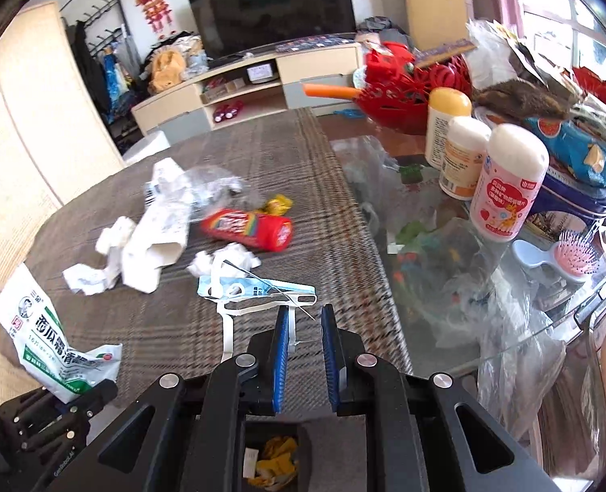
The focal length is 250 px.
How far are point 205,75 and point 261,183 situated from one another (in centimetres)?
137.2

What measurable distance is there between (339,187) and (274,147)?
159 mm

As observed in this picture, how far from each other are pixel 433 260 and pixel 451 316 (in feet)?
0.238

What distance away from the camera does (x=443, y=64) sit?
225 mm

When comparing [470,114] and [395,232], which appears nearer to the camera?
[470,114]

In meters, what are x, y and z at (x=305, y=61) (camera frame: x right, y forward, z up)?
(0.015, 1.119, 1.044)

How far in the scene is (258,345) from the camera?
0.292 feet

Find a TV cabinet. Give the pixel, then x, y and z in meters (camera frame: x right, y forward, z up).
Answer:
(243, 89), at (-0.373, 1.312, 0.990)

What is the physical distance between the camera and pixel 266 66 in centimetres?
116.0

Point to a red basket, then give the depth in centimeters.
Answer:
(405, 97), 26.3 centimeters

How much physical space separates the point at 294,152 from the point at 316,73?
1204mm

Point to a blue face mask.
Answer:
(255, 293)

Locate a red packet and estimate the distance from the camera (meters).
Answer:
(247, 228), 0.218 meters

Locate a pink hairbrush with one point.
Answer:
[574,258]

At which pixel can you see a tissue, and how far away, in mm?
[239, 256], 202 mm

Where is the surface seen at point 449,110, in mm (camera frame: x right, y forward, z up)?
(158, 205, 148)

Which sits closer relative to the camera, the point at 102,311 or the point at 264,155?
the point at 102,311

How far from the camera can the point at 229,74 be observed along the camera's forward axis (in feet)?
4.157

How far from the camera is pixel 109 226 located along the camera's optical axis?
0.339 metres

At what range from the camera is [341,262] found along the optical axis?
205 millimetres

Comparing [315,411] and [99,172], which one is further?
[99,172]

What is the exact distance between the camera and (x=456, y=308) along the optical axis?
0.804ft

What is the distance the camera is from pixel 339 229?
23.1 centimetres
